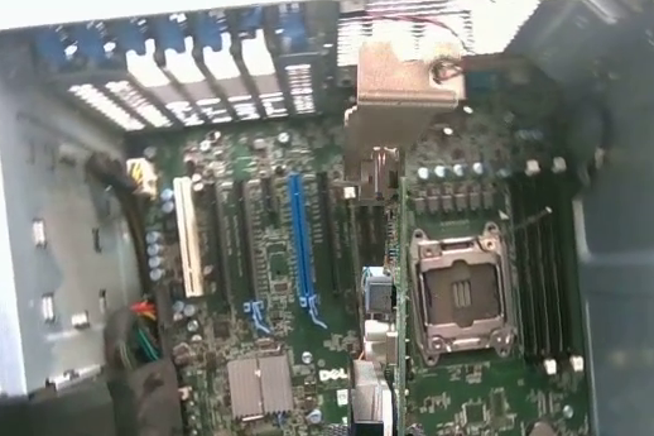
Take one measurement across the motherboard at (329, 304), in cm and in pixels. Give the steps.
True size ~ 31.0 cm
Endpoints: (165, 334), (573, 262)
Apparent size = sqrt((573 - 165)**2 + (334 - 262)**2) = 414 px
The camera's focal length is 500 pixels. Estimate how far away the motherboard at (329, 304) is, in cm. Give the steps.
Depth = focal length * true size / apparent size = 500 * 31.0 / 414 = 37.4 cm
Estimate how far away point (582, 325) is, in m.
0.379
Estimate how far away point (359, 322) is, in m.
0.375
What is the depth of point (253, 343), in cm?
37.3
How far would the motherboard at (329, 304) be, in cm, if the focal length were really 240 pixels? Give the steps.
Depth = focal length * true size / apparent size = 240 * 31.0 / 414 = 18.0 cm
